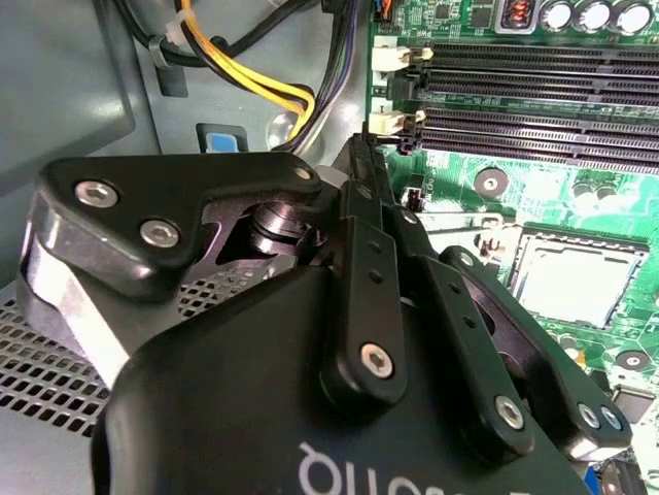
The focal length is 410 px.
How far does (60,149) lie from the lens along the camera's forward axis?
156 mm

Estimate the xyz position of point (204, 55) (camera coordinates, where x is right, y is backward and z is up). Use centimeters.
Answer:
(-3.3, -10.8, 5.1)

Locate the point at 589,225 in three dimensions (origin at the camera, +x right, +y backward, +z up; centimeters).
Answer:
(9.8, -15.1, 0.8)

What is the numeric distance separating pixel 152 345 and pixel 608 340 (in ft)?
0.626

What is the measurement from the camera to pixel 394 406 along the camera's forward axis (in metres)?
0.070

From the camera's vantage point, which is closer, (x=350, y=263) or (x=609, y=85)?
(x=350, y=263)

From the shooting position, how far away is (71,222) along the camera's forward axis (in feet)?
0.224

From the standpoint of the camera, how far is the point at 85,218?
0.227ft

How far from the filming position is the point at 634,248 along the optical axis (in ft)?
0.484

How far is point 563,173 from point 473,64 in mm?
52

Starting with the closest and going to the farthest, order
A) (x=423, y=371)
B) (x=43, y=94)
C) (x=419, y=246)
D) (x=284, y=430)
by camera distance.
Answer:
(x=284, y=430), (x=423, y=371), (x=419, y=246), (x=43, y=94)

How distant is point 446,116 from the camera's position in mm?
141

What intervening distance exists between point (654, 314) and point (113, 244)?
0.640ft

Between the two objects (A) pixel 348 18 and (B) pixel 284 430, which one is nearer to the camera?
(B) pixel 284 430

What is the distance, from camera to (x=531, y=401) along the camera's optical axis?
0.098 metres

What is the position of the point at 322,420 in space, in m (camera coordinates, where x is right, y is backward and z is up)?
(-0.001, -0.062, -0.027)

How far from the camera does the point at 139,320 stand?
0.071m

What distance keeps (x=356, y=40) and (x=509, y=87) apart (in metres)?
0.054

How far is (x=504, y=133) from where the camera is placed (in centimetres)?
13.7

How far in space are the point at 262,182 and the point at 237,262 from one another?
0.080 ft

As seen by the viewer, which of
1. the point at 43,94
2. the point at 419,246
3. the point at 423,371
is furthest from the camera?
the point at 43,94

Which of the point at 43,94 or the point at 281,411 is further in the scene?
the point at 43,94

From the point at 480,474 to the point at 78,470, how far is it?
0.077m
